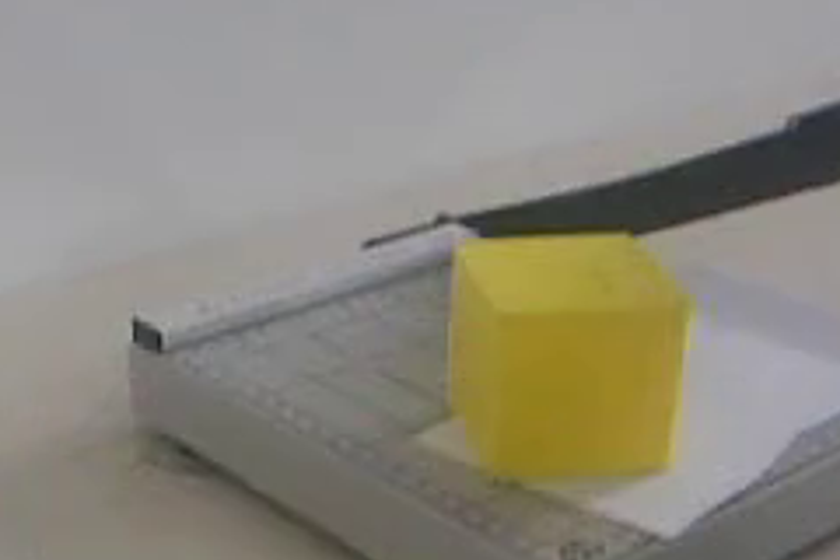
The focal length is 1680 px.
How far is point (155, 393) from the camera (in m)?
0.61
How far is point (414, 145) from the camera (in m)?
0.87
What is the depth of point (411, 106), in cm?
85.7
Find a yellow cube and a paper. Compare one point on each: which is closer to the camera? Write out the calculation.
Yellow cube: at (568, 327), depth ≈ 51.0 cm
Paper: at (771, 365), depth ≈ 61.1 cm
Comparison: 51.0 < 61.1
Closer: yellow cube
